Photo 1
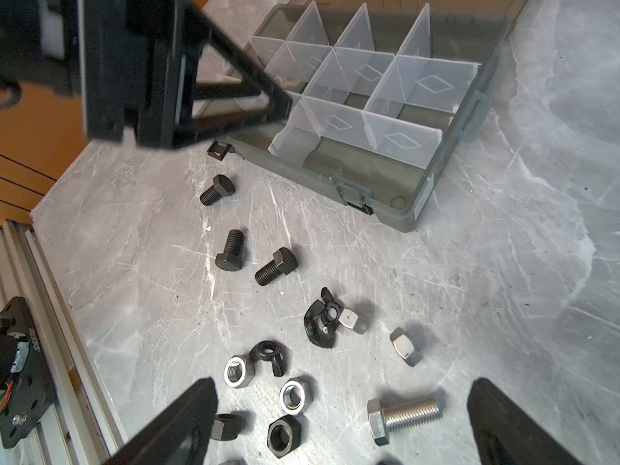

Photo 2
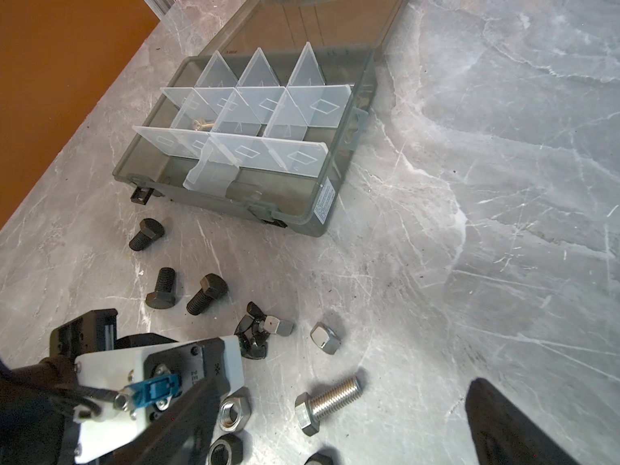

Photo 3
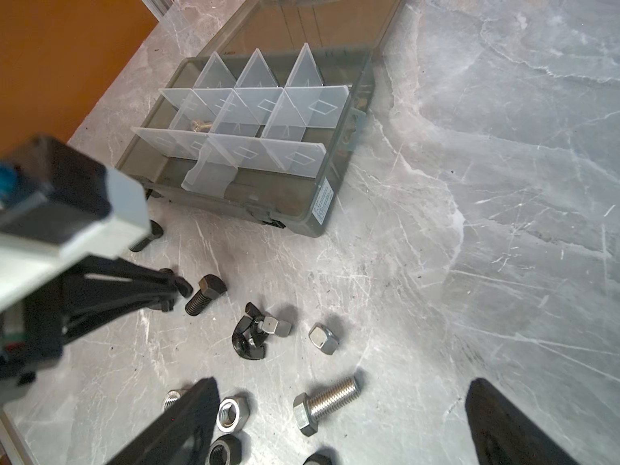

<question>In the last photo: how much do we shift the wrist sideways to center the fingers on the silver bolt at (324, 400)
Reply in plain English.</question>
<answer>To be in line with the silver bolt at (324, 400), the fingertips should slide 0.4 inches to the left.</answer>
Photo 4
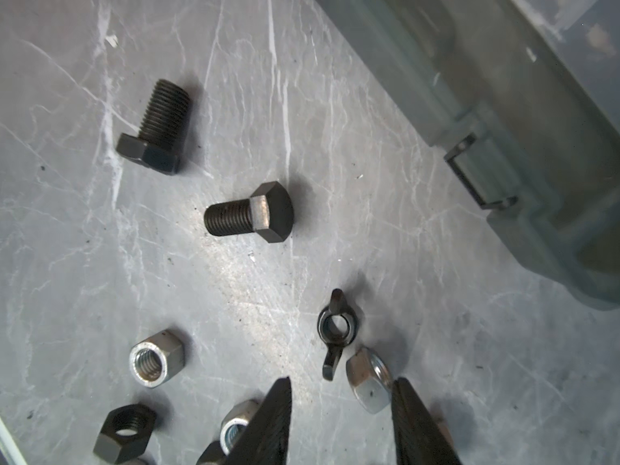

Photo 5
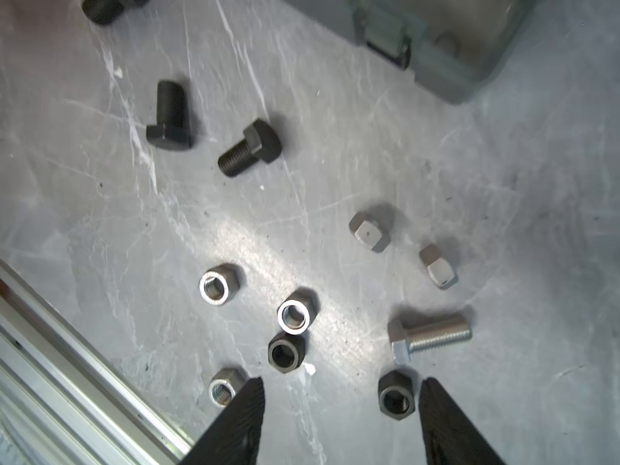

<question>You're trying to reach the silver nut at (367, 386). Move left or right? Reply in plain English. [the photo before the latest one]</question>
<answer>To line up with the silver nut at (367, 386), the gripper must shift right.</answer>
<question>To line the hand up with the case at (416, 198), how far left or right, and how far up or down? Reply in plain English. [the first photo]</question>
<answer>Aiming the tool tip at the case at (416, 198) without moving forward requires 2.4 inches to the right and 0.7 inches up.</answer>
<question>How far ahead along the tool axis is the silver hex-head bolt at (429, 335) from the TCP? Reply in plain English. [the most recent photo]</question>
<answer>The axial distance from the jaws to the silver hex-head bolt at (429, 335) is 2.5 inches.</answer>
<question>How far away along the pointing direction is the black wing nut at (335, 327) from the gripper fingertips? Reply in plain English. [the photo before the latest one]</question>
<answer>The approach-axis offset between the TCP and the black wing nut at (335, 327) is 1.7 inches.</answer>
